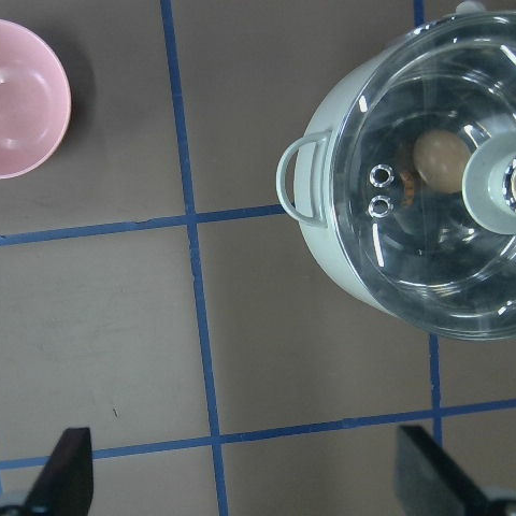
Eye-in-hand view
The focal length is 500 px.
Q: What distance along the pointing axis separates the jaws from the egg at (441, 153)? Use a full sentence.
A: In the gripper's forward direction, the gap from the tips to the egg at (441, 153) measures 27.3 centimeters.
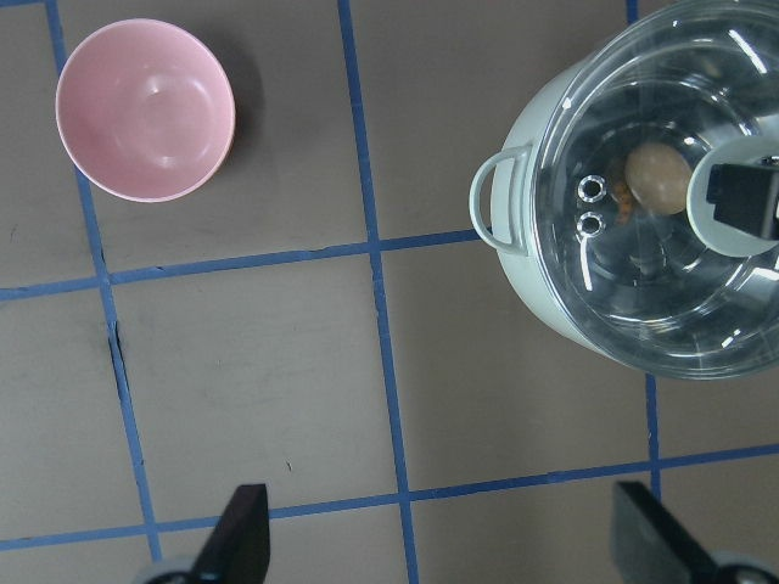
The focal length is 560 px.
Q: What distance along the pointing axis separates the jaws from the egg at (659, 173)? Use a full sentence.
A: In the gripper's forward direction, the gap from the tips to the egg at (659, 173) measures 27.1 centimeters.
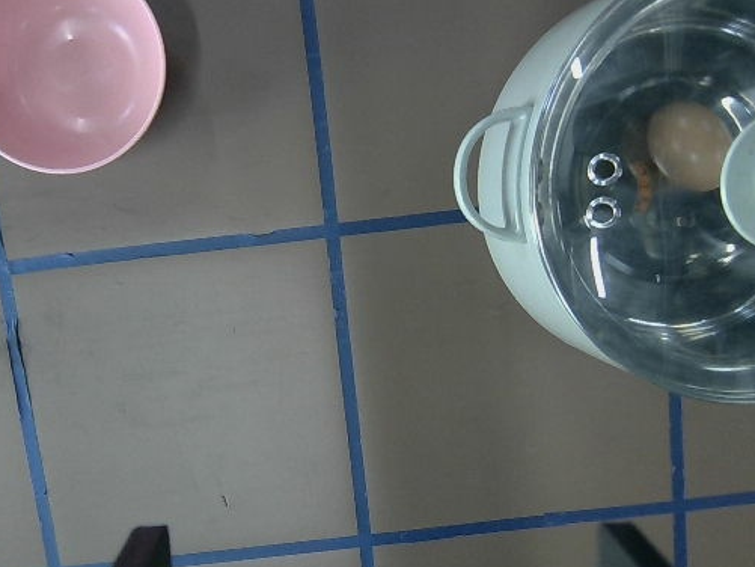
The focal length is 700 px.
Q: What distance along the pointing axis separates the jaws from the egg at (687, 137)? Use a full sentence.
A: In the gripper's forward direction, the gap from the tips to the egg at (687, 137) measures 26.5 centimeters.
